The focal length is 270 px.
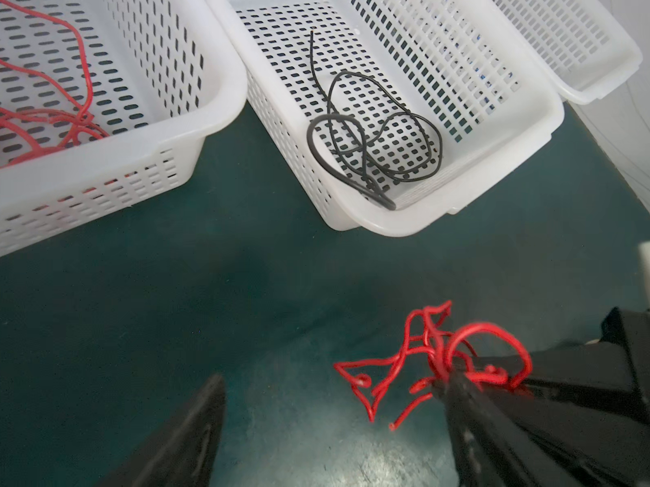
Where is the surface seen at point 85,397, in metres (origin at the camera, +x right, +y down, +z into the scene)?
(-0.143, 0.086, 0.172)

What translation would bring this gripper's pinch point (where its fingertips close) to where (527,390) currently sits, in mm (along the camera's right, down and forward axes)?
(97, 20, 37)

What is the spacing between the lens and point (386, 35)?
33.0 centimetres

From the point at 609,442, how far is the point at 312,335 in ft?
0.54

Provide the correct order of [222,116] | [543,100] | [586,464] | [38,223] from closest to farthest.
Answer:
[586,464] < [222,116] < [38,223] < [543,100]

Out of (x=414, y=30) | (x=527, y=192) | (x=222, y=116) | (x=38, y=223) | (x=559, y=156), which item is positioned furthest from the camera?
(x=559, y=156)

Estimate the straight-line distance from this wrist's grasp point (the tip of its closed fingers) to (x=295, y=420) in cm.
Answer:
12.5

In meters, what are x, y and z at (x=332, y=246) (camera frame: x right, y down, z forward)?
(0.008, 0.002, 0.247)

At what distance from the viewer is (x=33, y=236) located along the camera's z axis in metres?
0.17

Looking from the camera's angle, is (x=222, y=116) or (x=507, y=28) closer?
(x=222, y=116)

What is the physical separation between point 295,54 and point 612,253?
47.4cm

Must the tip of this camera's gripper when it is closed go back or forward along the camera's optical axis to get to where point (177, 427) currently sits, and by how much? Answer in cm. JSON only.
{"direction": "back", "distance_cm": 2.2}

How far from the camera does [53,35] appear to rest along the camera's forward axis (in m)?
0.23

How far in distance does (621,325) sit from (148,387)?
0.853 ft

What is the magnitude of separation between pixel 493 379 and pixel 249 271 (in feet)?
0.57

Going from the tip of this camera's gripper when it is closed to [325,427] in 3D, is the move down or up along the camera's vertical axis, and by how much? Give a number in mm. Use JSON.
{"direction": "down", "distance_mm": 76}

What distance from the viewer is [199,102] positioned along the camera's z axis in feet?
0.59

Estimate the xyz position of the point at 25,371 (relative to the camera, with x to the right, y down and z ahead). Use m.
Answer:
(-0.174, 0.070, 0.168)

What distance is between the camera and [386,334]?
0.24 m

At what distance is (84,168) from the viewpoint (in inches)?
4.47

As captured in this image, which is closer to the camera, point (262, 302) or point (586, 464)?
point (586, 464)

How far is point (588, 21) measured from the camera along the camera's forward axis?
1.230 ft

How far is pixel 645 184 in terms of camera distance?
1.479 feet

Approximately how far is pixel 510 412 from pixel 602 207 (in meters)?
0.43

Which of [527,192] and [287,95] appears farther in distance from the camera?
[527,192]

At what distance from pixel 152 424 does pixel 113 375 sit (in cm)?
3.8

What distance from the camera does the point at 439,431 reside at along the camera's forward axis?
222 mm
